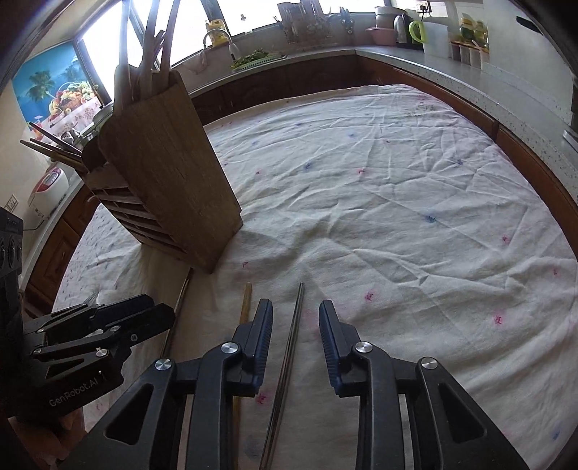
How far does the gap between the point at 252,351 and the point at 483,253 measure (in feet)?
0.535

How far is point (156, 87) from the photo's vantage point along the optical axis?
3.56 inches

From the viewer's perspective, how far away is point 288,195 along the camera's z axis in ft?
0.668

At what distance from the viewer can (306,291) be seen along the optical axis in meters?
0.142

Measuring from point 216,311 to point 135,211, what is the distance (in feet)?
0.315

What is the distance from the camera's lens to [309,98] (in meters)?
0.356

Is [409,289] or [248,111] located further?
[248,111]

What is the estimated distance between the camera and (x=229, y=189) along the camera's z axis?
6.79 inches

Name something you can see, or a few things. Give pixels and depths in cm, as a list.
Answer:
- desk (397, 216): 15.8 cm

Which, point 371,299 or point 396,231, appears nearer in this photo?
point 371,299

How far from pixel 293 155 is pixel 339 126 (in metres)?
0.088

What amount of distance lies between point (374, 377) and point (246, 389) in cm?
4.4

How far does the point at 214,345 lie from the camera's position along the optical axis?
0.134 meters

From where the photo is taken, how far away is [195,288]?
0.546 ft

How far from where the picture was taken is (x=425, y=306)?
0.375ft

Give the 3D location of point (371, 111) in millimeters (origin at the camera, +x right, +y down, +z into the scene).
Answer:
(121, -212, 283)

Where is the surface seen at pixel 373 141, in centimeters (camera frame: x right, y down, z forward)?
(9.4, -12.5, 22.8)

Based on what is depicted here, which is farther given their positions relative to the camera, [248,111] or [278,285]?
[248,111]
